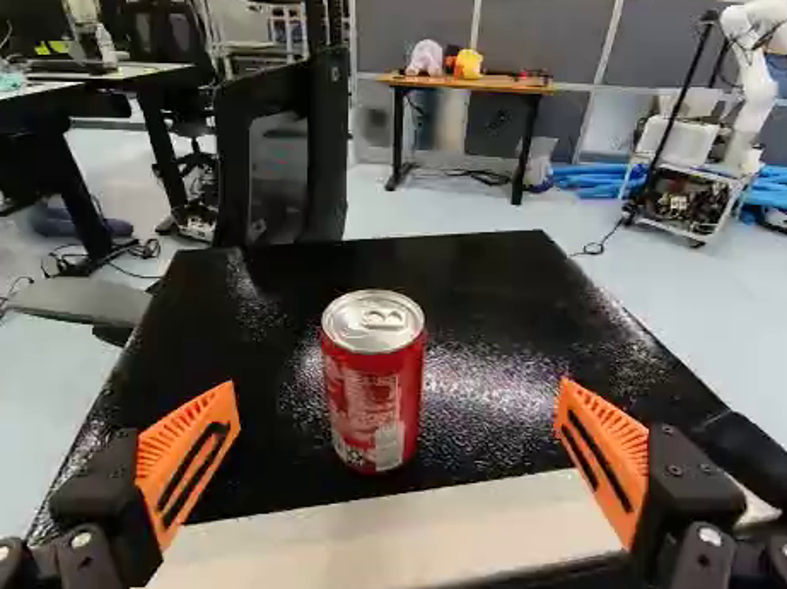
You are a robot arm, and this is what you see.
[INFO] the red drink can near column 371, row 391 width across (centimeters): 5.6
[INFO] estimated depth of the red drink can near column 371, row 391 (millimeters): 220
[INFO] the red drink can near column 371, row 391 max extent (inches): 4.6
